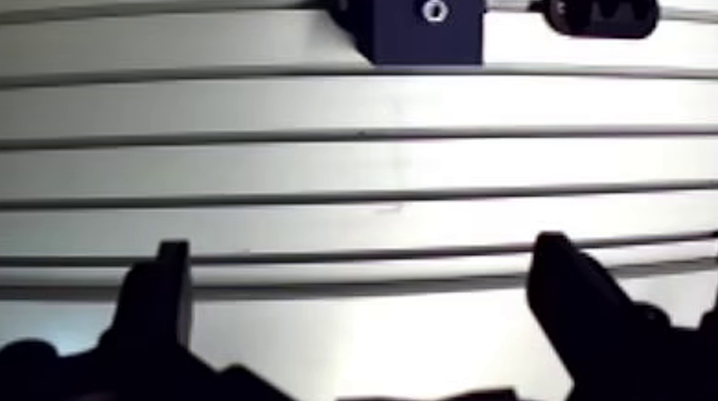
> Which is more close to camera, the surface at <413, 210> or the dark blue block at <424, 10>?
The dark blue block at <424, 10>, by the look of it.
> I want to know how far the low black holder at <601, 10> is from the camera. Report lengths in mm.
Close to 503 mm.
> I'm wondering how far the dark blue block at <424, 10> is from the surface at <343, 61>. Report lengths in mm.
Straight line: 96 mm.
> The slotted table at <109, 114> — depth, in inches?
19.8 in, roughly.
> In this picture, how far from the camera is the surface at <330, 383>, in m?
Maybe 0.598 m.
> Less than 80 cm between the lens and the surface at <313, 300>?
Yes.
